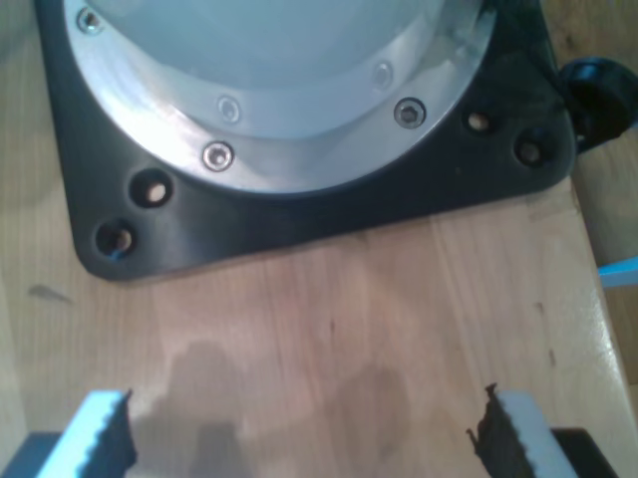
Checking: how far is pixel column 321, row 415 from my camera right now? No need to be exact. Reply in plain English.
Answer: The camera sees pixel column 321, row 415 at a depth of 170mm.
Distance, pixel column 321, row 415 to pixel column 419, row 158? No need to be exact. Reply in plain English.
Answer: Going straight from pixel column 321, row 415 to pixel column 419, row 158 covers 76mm.
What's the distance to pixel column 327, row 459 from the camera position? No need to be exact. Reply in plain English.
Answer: The range from the camera to pixel column 327, row 459 is 169mm.
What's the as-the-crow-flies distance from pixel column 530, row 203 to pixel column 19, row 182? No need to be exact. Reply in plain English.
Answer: The actual distance between pixel column 530, row 203 and pixel column 19, row 182 is close to 149mm.
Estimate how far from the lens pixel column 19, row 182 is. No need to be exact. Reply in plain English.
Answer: The distance between the camera and pixel column 19, row 182 comes out to 181mm.
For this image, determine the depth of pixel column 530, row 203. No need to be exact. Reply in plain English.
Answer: The distance between the camera and pixel column 530, row 203 comes out to 173mm.
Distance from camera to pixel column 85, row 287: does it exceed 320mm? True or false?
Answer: False
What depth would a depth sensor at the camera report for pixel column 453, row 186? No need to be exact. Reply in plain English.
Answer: The picture puts pixel column 453, row 186 at a depth of 168mm.
